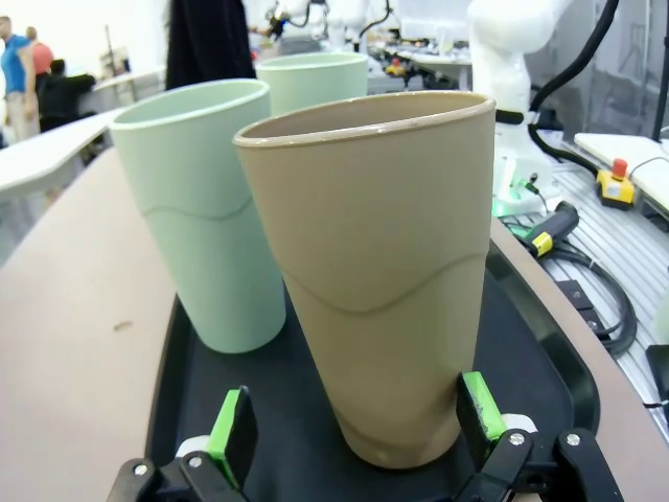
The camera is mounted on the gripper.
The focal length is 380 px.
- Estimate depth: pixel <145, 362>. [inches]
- approx. 9.5 inches
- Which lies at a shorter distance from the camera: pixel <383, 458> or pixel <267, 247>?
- pixel <383, 458>
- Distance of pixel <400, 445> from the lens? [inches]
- approx. 6.0 inches
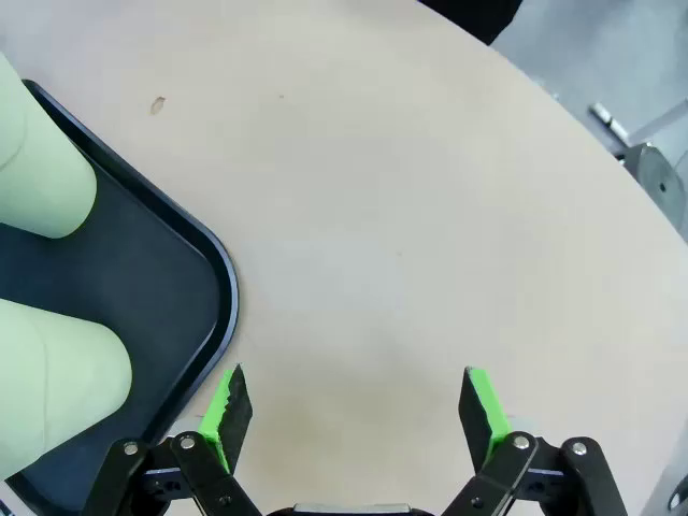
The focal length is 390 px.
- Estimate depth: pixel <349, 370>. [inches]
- approx. 9.7 inches
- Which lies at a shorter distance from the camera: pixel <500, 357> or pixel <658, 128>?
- pixel <500, 357>
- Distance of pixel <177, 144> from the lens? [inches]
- approx. 10.1 inches
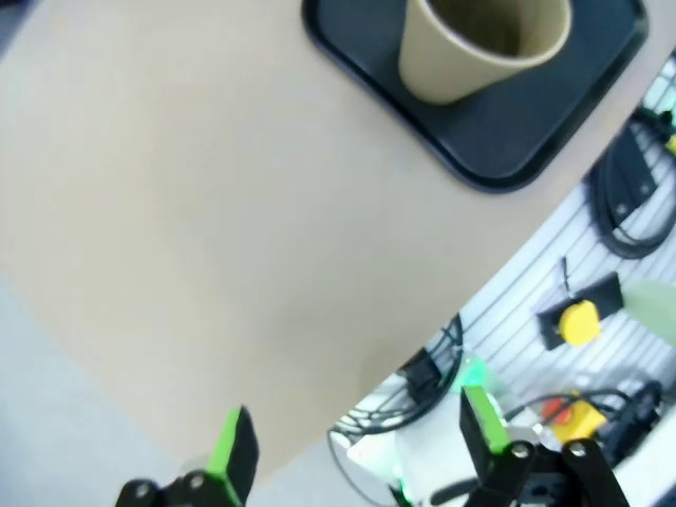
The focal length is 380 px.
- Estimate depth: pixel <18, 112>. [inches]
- approx. 12.3 inches
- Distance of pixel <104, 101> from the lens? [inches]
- approx. 12.2 inches
